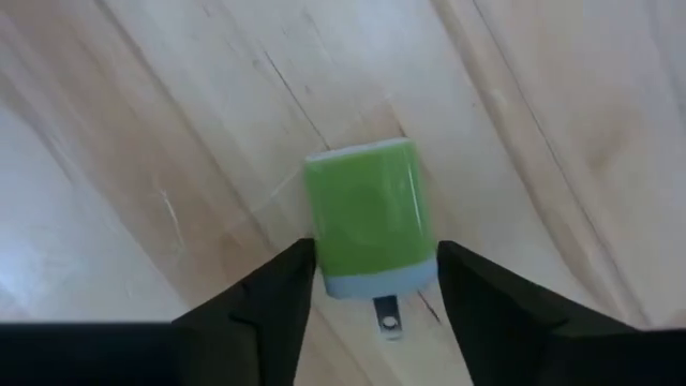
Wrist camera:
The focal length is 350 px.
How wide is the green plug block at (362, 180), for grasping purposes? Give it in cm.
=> It measures about 3.0 cm.
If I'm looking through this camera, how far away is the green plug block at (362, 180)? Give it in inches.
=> Looks like 3.5 in.
